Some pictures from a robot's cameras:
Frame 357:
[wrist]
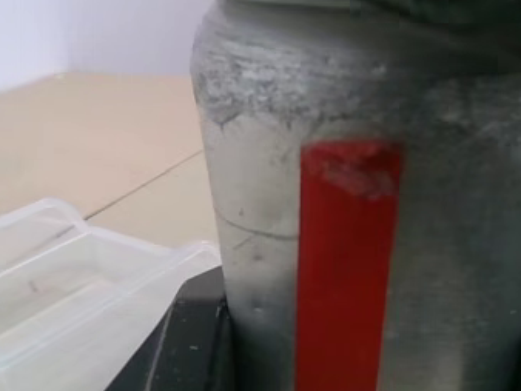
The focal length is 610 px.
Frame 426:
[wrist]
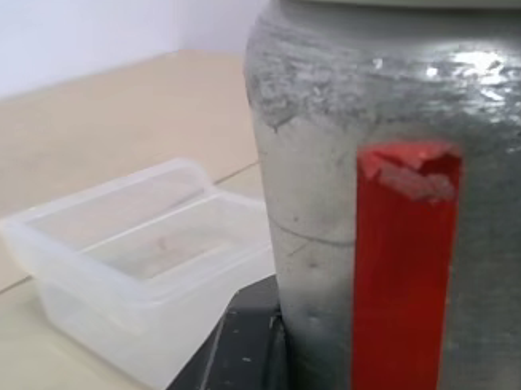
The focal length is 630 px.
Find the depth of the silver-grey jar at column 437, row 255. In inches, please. That's 2.3 inches.
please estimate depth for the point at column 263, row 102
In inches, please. Estimated at 2.7 inches.
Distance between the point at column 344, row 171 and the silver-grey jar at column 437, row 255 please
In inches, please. Straight line: 0.5 inches.
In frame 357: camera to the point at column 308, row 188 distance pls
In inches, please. Maybe 2.4 inches.
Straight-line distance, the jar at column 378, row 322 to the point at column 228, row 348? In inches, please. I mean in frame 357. It comes to 0.9 inches.
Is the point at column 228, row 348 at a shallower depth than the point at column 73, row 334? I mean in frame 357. Yes
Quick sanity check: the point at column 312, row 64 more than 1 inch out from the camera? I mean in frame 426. Yes
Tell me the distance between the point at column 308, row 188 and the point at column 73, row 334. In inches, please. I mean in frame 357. 6.7 inches or so.
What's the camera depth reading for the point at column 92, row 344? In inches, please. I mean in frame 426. Around 9.4 inches.
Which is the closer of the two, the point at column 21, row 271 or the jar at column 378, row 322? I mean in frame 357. The jar at column 378, row 322 is the nearer one.
